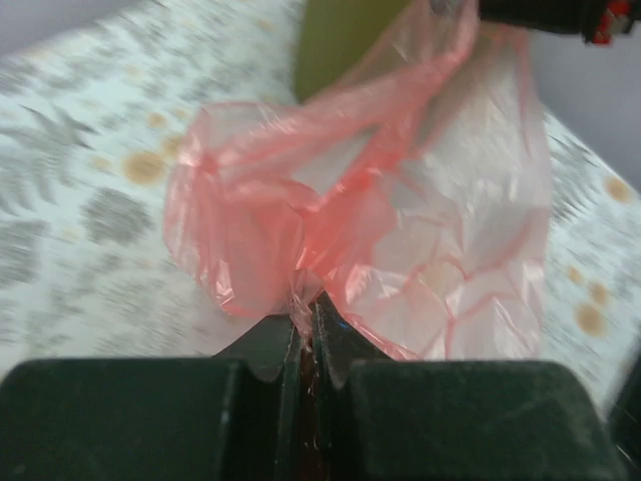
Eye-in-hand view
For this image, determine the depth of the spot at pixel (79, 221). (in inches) 14.2in
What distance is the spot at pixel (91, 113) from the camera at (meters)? 0.400m
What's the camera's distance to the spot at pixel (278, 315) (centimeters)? 10.7cm
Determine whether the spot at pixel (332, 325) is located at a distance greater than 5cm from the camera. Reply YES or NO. YES
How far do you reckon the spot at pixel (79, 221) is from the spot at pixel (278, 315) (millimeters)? 329mm
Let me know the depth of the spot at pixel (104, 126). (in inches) 15.7in
